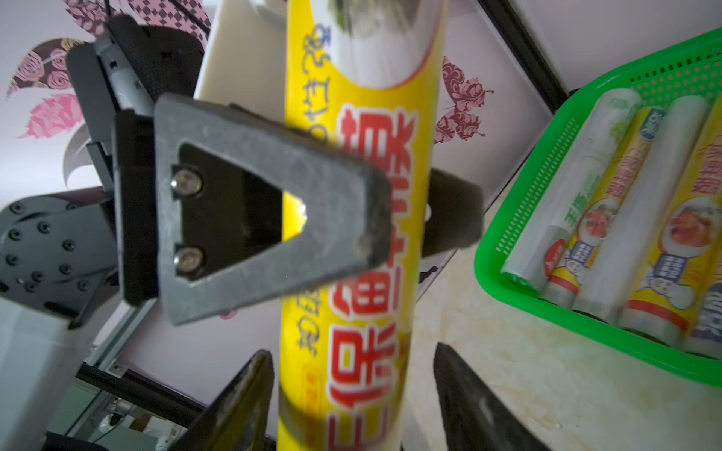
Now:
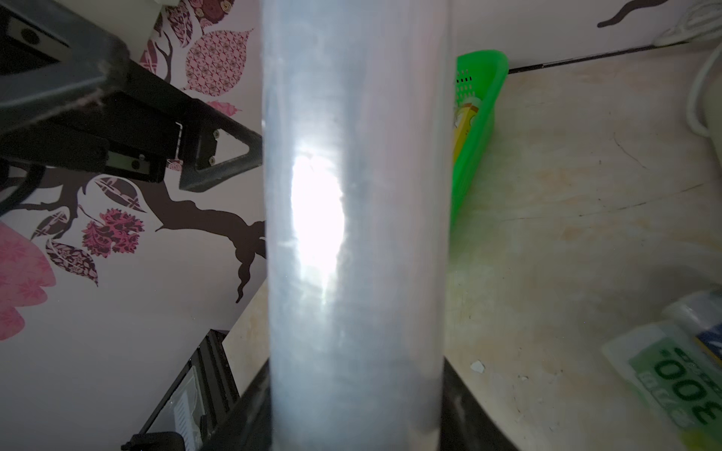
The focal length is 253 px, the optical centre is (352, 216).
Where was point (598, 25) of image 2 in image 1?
out of view
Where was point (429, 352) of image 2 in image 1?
moved
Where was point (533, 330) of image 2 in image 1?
out of view
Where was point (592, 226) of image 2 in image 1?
out of view
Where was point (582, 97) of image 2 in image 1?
out of view
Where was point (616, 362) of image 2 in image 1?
out of view
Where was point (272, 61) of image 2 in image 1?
moved
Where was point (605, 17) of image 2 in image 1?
out of view
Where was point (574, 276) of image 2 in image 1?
out of view
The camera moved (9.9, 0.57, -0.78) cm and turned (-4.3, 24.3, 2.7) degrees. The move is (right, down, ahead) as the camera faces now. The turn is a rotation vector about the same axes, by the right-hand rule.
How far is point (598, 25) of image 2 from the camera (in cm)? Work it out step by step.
Match in image 1: out of view, so can't triangulate
Depth by eye ≈ 37.1 cm
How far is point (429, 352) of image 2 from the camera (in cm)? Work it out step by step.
Match in image 1: it moved, so can't triangulate
Depth by eye ≈ 6.2 cm
